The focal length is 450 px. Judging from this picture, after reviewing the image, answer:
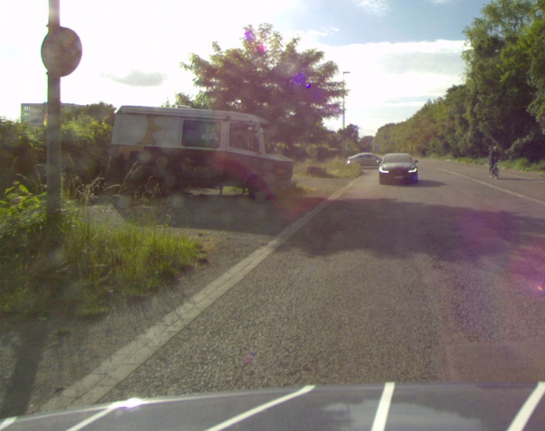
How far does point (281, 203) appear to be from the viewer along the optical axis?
1426 centimetres

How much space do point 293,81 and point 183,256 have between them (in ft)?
37.4

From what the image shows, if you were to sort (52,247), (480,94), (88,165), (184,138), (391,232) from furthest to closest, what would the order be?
(480,94) → (88,165) → (184,138) → (391,232) → (52,247)

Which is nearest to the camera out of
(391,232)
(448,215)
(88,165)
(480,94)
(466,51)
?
(391,232)

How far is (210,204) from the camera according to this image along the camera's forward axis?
14.0 meters

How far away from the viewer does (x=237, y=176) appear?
46.4ft

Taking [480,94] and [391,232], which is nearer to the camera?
[391,232]

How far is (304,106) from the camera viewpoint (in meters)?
14.9

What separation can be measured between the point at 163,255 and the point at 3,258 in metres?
1.63

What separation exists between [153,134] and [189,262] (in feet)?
27.4

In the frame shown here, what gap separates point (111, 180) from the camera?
14.9 meters

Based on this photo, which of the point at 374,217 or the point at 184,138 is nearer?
the point at 374,217

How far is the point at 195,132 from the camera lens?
53.3 feet

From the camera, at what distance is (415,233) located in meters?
9.05

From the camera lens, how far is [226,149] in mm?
14155

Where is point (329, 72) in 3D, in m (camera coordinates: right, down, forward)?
(2.07, -5.10, 15.87)

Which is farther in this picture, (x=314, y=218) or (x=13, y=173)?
(x=13, y=173)

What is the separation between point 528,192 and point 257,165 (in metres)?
9.98

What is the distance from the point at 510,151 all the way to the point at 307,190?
2203 cm

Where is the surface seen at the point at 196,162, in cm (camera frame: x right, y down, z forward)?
(-205, -160, 1431)

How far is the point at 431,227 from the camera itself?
966cm

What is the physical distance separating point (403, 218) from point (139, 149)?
8.08 metres

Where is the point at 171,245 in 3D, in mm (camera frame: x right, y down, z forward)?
(-1365, 410, 7413)
